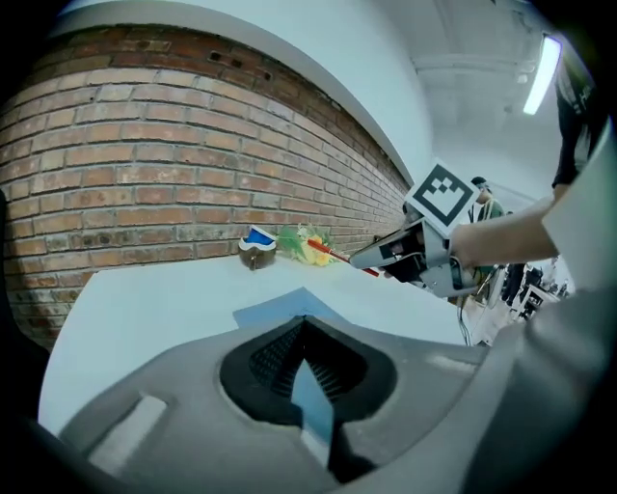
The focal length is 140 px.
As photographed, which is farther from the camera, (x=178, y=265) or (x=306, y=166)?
(x=306, y=166)

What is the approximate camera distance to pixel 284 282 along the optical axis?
33.2cm

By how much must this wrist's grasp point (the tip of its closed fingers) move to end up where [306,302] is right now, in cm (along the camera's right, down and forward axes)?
(-0.5, 5.6, 15.5)

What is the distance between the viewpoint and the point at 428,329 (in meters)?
0.228

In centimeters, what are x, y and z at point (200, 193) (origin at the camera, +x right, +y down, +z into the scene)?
(-31.7, -15.5, 37.5)

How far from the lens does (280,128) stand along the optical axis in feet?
1.498

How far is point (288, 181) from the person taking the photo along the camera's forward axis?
0.565 m

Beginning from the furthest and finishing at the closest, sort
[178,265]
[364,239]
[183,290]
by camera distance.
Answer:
[364,239]
[178,265]
[183,290]

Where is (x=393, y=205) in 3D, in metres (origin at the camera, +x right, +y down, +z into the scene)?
(1.031, -0.445, 1.499)

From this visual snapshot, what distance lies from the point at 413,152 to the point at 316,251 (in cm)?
157.7

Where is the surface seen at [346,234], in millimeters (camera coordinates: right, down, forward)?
(294, -67, 992)

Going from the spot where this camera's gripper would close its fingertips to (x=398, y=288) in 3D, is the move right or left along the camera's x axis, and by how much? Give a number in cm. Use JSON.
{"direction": "right", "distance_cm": 27.7}

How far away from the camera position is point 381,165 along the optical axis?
1021mm

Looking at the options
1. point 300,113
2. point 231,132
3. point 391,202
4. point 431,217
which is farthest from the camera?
point 391,202

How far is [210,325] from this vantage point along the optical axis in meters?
0.178

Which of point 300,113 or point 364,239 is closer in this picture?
point 300,113

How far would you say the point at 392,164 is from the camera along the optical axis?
3.832 ft

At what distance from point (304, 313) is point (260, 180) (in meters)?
0.457

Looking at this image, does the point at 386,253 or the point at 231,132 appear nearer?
the point at 386,253

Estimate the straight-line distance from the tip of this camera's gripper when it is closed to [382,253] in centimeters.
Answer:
13.1

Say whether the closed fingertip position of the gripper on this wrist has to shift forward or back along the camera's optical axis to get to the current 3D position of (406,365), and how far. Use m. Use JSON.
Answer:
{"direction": "back", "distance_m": 0.069}

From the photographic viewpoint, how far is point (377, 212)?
1229mm

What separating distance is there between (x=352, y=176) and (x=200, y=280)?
90.6 cm

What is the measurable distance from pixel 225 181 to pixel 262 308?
40.3 centimetres

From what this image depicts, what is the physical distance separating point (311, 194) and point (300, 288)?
49.6 cm

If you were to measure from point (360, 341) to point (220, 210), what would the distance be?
505 millimetres

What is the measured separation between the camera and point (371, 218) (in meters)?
1.187
